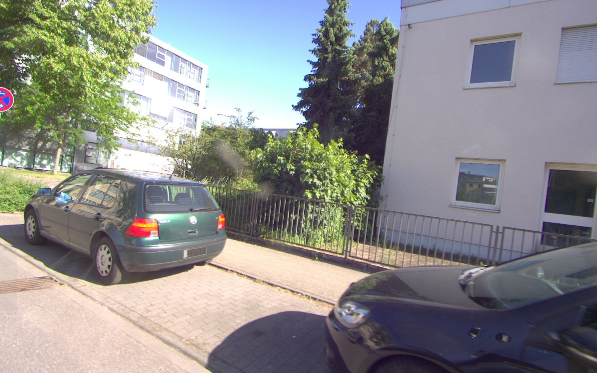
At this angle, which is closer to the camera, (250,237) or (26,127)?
(250,237)

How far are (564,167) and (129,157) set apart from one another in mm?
39760

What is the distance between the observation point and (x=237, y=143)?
21.3 m

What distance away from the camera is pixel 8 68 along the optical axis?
9.72 m

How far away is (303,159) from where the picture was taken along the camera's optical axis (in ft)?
23.7

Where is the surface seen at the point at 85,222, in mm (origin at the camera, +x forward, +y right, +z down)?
(4196, -2938, 363)

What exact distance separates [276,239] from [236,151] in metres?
15.3

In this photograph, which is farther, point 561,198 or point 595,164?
point 561,198

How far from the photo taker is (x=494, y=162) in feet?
30.5

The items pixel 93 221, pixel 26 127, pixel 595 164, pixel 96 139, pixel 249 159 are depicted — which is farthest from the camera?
pixel 96 139

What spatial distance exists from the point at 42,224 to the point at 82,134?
27.7 metres

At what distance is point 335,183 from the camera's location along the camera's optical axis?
7352mm

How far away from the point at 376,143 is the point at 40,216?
1316 cm

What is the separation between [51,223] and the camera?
15.7 feet

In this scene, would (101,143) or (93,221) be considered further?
(101,143)

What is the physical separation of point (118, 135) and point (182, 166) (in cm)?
2389

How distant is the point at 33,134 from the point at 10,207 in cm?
2813

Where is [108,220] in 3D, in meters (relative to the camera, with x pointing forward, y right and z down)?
(4.06, -2.53, 0.32)

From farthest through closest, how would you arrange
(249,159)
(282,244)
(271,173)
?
(249,159)
(271,173)
(282,244)

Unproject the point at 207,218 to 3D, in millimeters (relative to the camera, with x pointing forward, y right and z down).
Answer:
(4480, -1343, 329)

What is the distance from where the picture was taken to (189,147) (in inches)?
597

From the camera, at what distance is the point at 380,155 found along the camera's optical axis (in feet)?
49.0

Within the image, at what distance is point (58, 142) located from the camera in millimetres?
30105
